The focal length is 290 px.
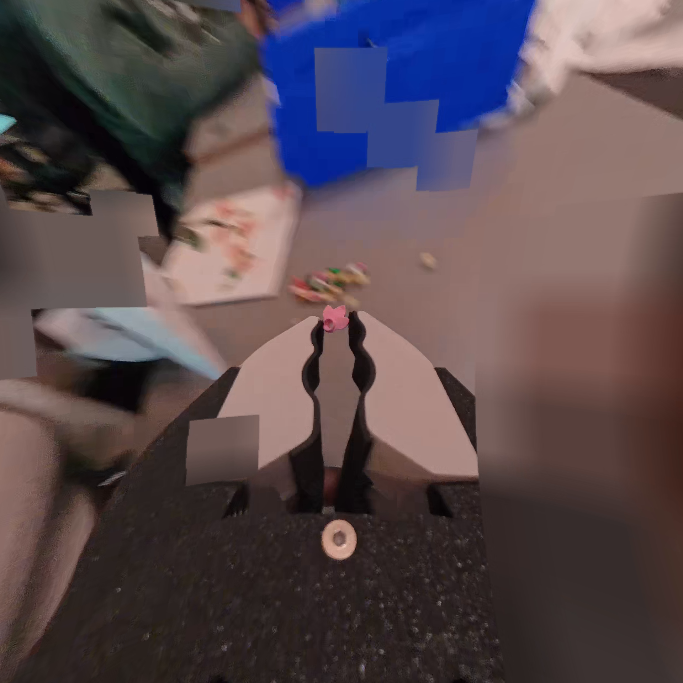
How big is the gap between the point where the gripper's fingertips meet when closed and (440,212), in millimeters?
223

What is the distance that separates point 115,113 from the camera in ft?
2.215

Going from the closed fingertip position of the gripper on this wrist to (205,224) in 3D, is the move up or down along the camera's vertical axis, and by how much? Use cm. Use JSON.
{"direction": "up", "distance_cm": 15.7}

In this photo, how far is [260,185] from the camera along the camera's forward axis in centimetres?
43.2

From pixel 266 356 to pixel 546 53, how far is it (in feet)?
1.843

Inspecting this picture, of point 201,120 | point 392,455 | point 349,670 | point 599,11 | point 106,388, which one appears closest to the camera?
point 349,670

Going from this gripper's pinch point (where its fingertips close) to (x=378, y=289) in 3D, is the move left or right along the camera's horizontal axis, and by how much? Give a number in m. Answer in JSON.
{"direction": "right", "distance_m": 0.036}

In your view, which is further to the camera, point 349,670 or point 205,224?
point 205,224

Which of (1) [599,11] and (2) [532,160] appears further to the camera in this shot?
(1) [599,11]

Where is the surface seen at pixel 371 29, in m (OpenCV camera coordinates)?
(0.042, -0.436, 0.400)

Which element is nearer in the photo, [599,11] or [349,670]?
[349,670]

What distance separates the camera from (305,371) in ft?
0.302

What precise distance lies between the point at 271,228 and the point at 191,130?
21.32 inches

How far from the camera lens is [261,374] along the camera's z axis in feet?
0.298

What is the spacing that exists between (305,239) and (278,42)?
310mm

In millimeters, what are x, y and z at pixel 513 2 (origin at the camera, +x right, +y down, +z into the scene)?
(155, -306, 259)

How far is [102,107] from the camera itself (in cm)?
66.4

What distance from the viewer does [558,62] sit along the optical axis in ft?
1.188

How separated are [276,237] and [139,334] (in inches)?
8.94

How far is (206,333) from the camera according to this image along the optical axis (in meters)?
0.301

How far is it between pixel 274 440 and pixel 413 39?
14.75 inches

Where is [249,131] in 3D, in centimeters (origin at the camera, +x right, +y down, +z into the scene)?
(-16.7, -37.9, 51.7)

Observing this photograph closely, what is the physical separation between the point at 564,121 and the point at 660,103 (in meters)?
0.079

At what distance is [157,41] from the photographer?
0.616 metres

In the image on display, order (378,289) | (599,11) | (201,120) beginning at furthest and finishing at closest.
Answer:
(201,120)
(599,11)
(378,289)

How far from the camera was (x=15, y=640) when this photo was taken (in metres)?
0.192

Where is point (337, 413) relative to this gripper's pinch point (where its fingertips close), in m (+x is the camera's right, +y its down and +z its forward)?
(-0.001, 0.065, 0.075)
